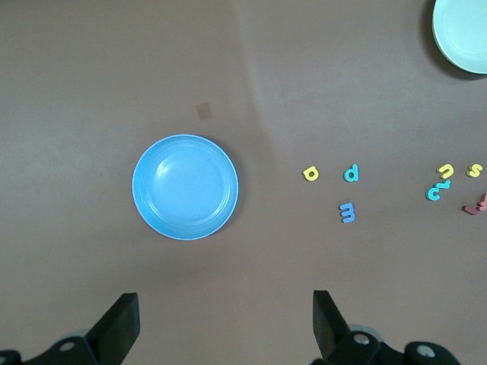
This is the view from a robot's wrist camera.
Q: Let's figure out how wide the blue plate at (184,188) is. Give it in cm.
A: roughly 19.8 cm
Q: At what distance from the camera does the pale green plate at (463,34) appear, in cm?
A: roughly 52.9 cm
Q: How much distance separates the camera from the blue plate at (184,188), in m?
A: roughly 0.567 m
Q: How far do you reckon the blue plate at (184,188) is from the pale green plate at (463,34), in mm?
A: roughly 583 mm
